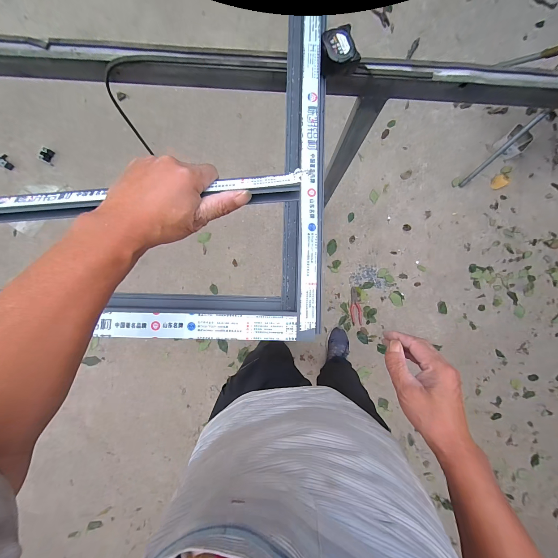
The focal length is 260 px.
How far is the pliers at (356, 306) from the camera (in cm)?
134.0
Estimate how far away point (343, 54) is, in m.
0.436
